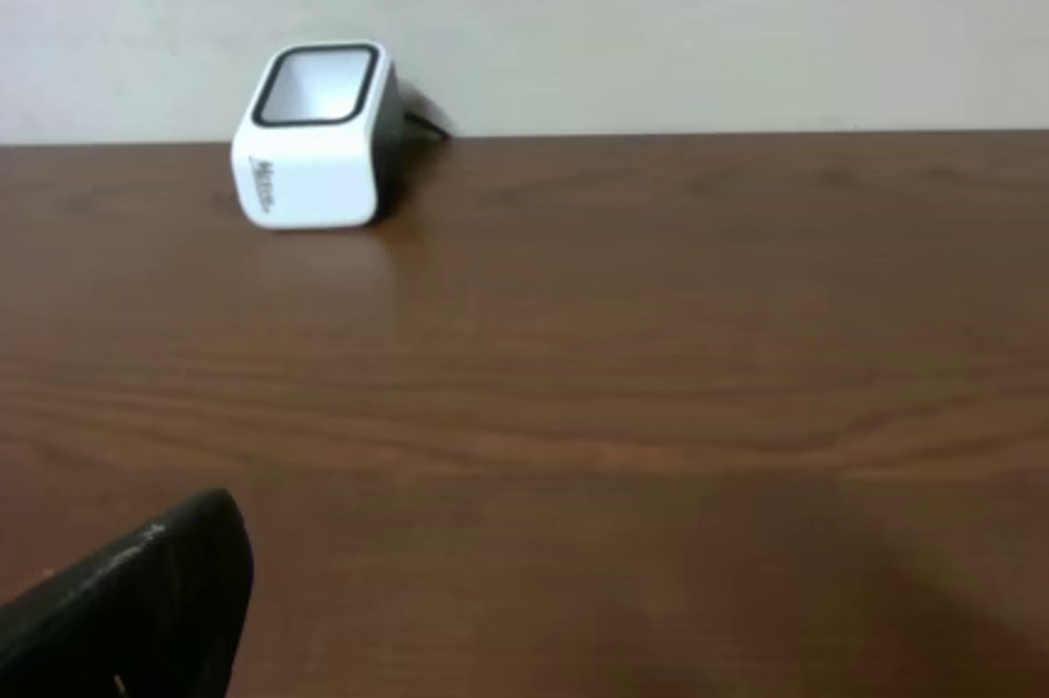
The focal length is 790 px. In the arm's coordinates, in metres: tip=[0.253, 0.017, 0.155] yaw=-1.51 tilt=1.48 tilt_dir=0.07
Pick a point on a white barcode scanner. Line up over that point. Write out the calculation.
White barcode scanner: pixel (315, 140)
Going straight down, the gripper lands: below the picture
Error right in the picture ~ -0.197 m
Error up in the picture ~ 0.382 m
Picture right, in the arm's axes = (cos(yaw), sin(yaw)) = (cos(-1.51), sin(-1.51)) = (0.061, -0.998)
Picture up, in the arm's axes = (-sin(yaw), cos(yaw)) = (0.998, 0.061)
Move = error right * picture right + error up * picture up = -0.197 * (0.061, -0.998) + 0.382 * (0.998, 0.061) = (0.369, 0.220) m
Goal = tip + move = (0.253, 0.017) + (0.369, 0.220) = (0.622, 0.237) m
Length of the move = sqrt(0.369**2 + 0.220**2) = 0.430 m
Lined up before the move (within 0.02 m)? 0.430 >= 0.02, so no
